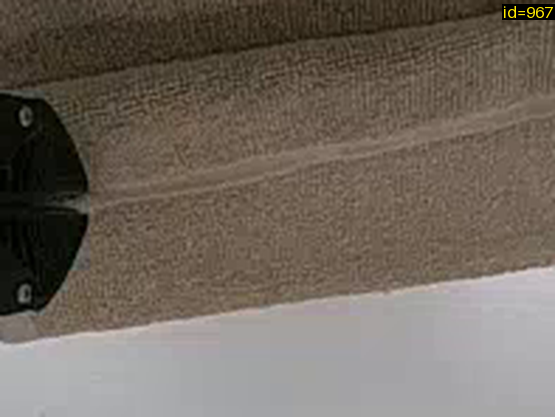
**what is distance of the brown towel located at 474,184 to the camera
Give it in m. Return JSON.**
{"result_m": 0.253}

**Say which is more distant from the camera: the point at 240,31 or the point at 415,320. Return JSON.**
{"result": "point at 415,320"}

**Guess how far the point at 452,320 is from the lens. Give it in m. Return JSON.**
{"result_m": 0.295}

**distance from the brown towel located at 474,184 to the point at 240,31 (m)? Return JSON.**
{"result_m": 0.115}

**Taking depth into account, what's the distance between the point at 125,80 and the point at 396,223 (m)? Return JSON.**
{"result_m": 0.124}

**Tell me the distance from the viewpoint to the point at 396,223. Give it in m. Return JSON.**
{"result_m": 0.257}

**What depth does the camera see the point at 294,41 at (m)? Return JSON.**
{"result_m": 0.216}

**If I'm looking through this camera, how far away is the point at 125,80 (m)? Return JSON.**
{"result_m": 0.201}

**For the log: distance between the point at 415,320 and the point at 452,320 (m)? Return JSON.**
{"result_m": 0.019}

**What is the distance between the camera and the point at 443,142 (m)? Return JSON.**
{"result_m": 0.241}

